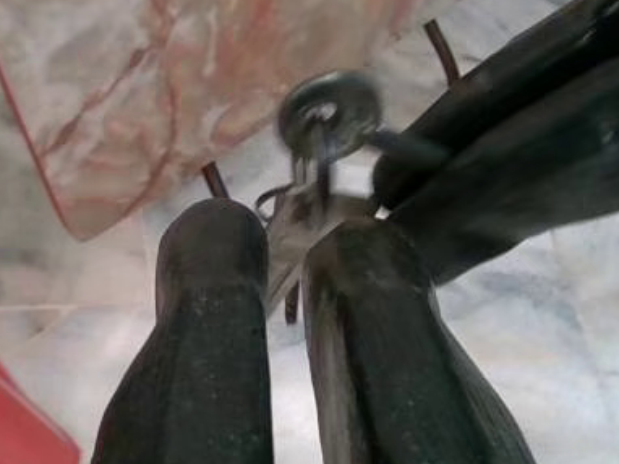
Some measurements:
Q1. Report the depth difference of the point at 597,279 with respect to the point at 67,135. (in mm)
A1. 441 mm

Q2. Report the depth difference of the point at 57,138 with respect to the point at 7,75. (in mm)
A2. 78 mm

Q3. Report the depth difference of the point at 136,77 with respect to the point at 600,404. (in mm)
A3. -307 mm

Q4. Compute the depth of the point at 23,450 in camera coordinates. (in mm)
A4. 671 mm

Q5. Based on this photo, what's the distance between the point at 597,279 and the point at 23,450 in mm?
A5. 833 mm

